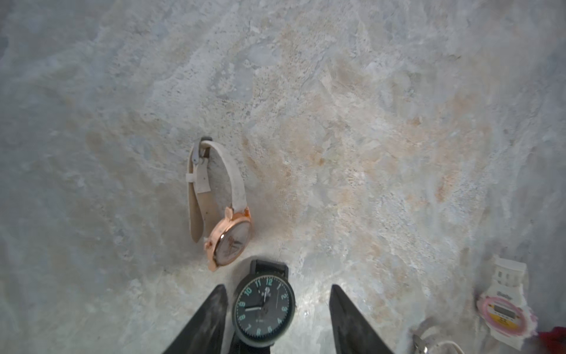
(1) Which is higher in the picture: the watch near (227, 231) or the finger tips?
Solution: The watch near (227, 231).
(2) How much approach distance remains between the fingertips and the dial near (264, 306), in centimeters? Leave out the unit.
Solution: 1.4
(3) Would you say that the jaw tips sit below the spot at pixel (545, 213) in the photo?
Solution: Yes.
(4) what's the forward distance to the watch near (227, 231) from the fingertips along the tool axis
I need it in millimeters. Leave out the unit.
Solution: 19
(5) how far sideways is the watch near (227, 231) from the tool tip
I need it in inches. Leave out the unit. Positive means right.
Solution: -1.1
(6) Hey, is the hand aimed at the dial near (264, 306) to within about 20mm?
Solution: No.
